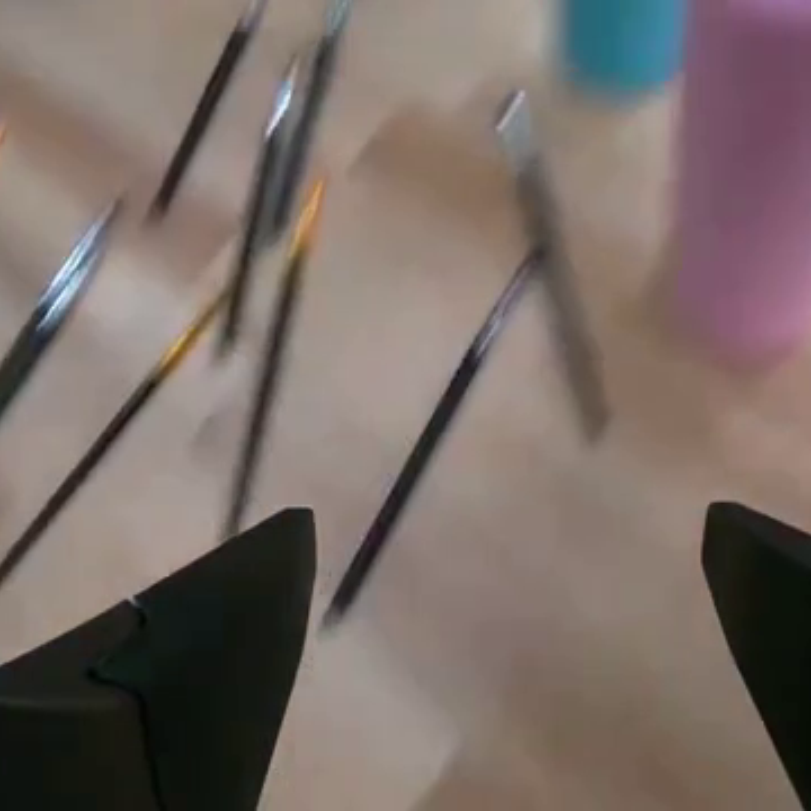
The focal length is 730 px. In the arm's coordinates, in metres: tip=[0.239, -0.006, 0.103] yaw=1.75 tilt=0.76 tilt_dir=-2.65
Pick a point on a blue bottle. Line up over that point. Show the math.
Blue bottle: pixel (622, 34)
Where the gripper would land: (601, 604)
Offset right in the image ≈ 0.024 m
Offset up in the image ≈ 0.185 m
Image right, in the arm's axes = (cos(yaw), sin(yaw)) = (cos(1.75), sin(1.75)) = (-0.178, 0.984)
Image up, in the arm's axes = (-sin(yaw), cos(yaw)) = (-0.984, -0.178)
Move = offset right × image right + offset up × image up = 0.024 × (-0.178, 0.984) + 0.185 × (-0.984, -0.178) = (-0.186, -0.009) m
New position = tip + move = (0.239, -0.006) + (-0.186, -0.009) = (0.053, -0.015) m
Length of the move = √((-0.186)² + (-0.009)²) = 0.186 m
Lined up before the move (within 0.02 m)? 0.186 ≥ 0.02, so no
